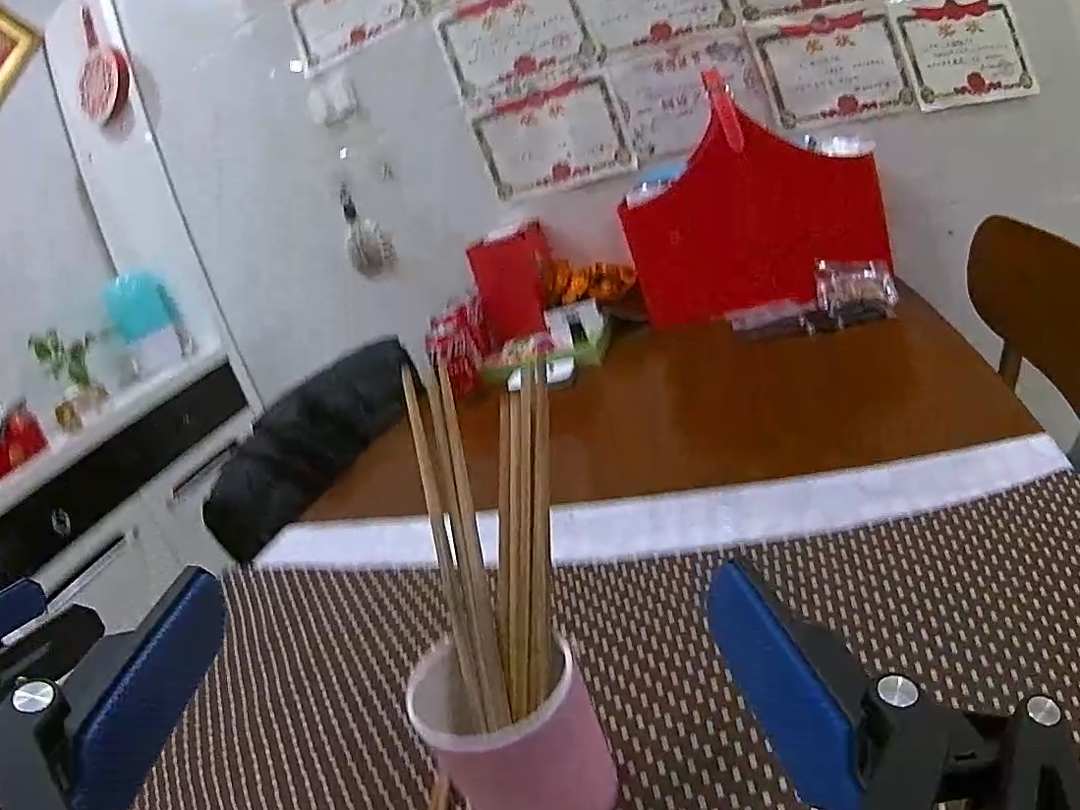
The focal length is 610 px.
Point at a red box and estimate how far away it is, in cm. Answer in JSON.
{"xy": [505, 265], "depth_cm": 101.8}
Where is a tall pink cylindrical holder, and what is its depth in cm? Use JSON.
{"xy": [539, 780], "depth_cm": 22.9}
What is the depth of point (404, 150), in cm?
113.2
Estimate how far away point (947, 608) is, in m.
0.27
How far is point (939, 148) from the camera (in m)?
0.75
